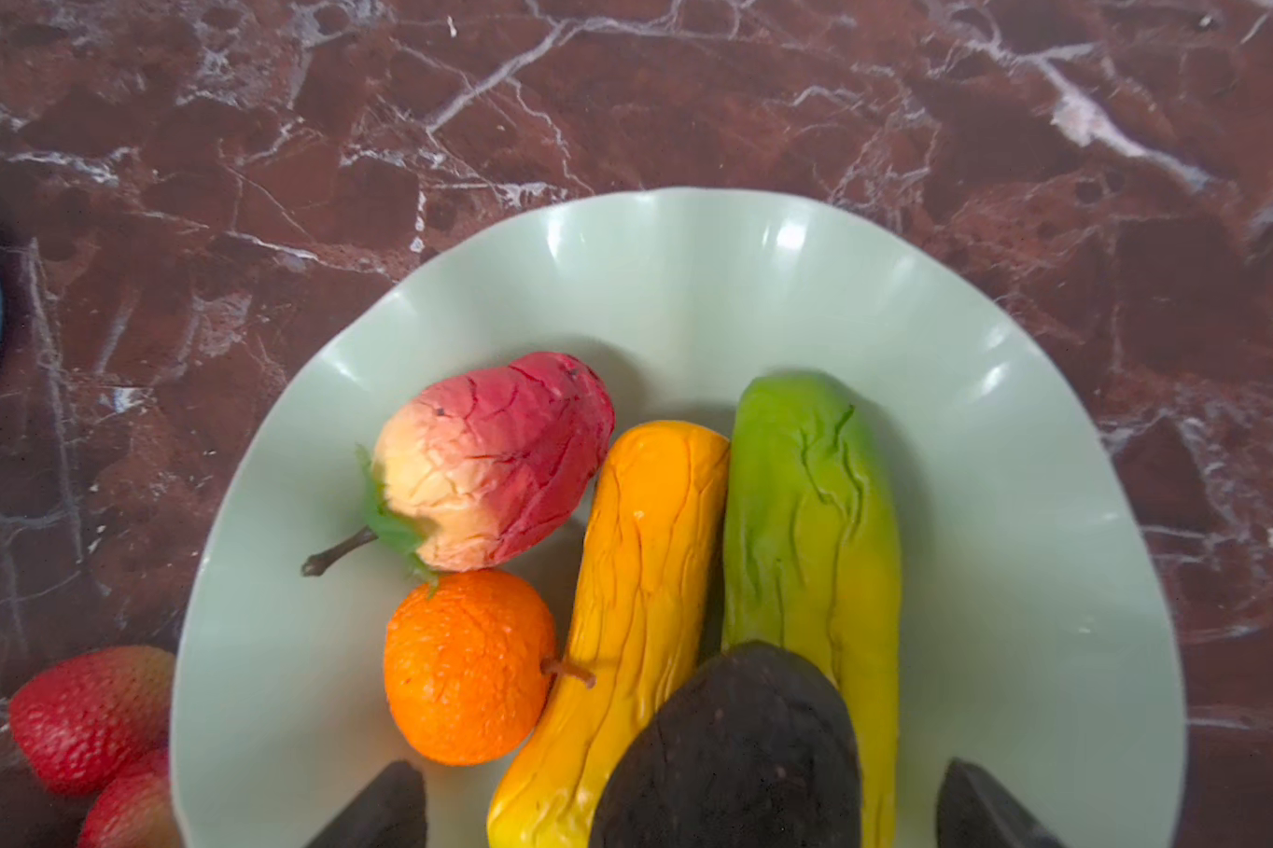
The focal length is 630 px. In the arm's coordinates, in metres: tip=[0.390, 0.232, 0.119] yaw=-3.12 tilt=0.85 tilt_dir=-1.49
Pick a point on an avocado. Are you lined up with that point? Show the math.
Avocado: at (726, 821)
Spot straight below the gripper: (677, 772)
Gap right in the picture ≈ 0.009 m
Gap up in the picture ≈ -0.007 m
Picture right, in the arm's axes = (cos(yaw), sin(yaw)) = (cos(-3.12), sin(-3.12)) = (-1.000, -0.022)
Picture up, in the arm's axes = (-sin(yaw), cos(yaw)) = (0.022, -1.000)
Move = gap right × picture right + gap up × picture up = 0.009 × (-1.000, -0.022) + (-0.007) × (0.022, -1.000) = (-0.009, 0.007) m
New position = tip + move = (0.390, 0.232) + (-0.009, 0.007) = (0.381, 0.239) m
Length of the move = √((-0.009)² + 0.007²) = 0.011 m
Lined up (within 0.02 m)? 0.011 < 0.02, so yes
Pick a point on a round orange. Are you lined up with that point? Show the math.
Round orange: at (470, 639)
Spot straight below the gripper: (677, 772)
Gap right in the picture ≈ -0.053 m
Gap up in the picture ≈ 0.025 m
Picture right, in the arm's axes = (cos(yaw), sin(yaw)) = (cos(-3.12), sin(-3.12)) = (-1.000, -0.022)
Picture up, in the arm's axes = (-sin(yaw), cos(yaw)) = (0.022, -1.000)
Move = gap right × picture right + gap up × picture up = -0.053 × (-1.000, -0.022) + 0.025 × (0.022, -1.000) = (0.054, -0.024) m
New position = tip + move = (0.390, 0.232) + (0.054, -0.024) = (0.444, 0.208) m
Length of the move = √(0.054² + (-0.024)²) = 0.059 m
Lined up (within 0.02 m)? 0.059 ≥ 0.02, so no
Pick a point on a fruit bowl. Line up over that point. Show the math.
Fruit bowl: at (694, 289)
Spot straight below the gripper: (677, 772)
Gap right in the picture ≈ 0.004 m
Gap up in the picture ≈ 0.121 m
Picture right, in the arm's axes = (cos(yaw), sin(yaw)) = (cos(-3.12), sin(-3.12)) = (-1.000, -0.022)
Picture up, in the arm's axes = (-sin(yaw), cos(yaw)) = (0.022, -1.000)
Move = gap right × picture right + gap up × picture up = 0.004 × (-1.000, -0.022) + 0.121 × (0.022, -1.000) = (-0.001, -0.121) m
New position = tip + move = (0.390, 0.232) + (-0.001, -0.121) = (0.389, 0.111) m
Length of the move = √((-0.001)² + (-0.121)²) = 0.121 m
Lined up before the move (within 0.02 m)? 0.121 ≥ 0.02, so no
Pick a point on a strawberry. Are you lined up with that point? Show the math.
Strawberry: at (91, 713)
Spot straight below the gripper: (677, 772)
Gap right in the picture ≈ -0.163 m
Gap up in the picture ≈ 0.010 m
Picture right, in the arm's axes = (cos(yaw), sin(yaw)) = (cos(-3.12), sin(-3.12)) = (-1.000, -0.022)
Picture up, in the arm's axes = (-sin(yaw), cos(yaw)) = (0.022, -1.000)
Move = gap right × picture right + gap up × picture up = -0.163 × (-1.000, -0.022) + 0.010 × (0.022, -1.000) = (0.163, -0.006) m
New position = tip + move = (0.390, 0.232) + (0.163, -0.006) = (0.553, 0.226) m
Length of the move = √(0.163² + (-0.006)²) = 0.163 m
Lined up (within 0.02 m)? 0.163 ≥ 0.02, so no
